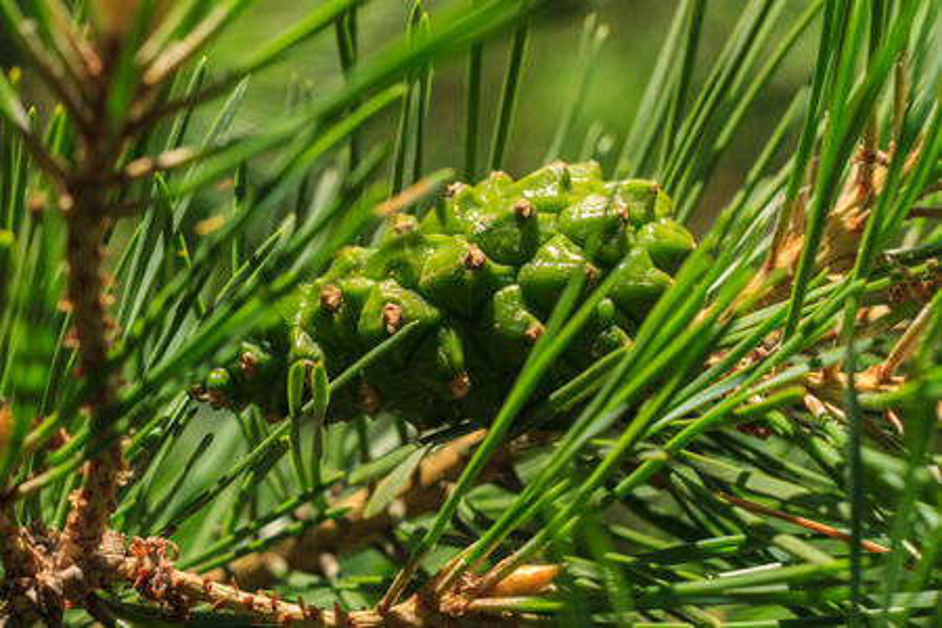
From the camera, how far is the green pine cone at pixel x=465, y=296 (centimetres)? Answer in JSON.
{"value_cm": 14.1}
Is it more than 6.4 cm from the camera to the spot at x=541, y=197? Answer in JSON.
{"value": true}
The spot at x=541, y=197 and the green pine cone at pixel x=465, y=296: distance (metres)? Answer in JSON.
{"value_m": 0.013}
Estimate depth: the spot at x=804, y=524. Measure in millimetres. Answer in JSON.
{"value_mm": 134}
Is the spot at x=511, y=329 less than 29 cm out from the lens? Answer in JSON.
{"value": true}
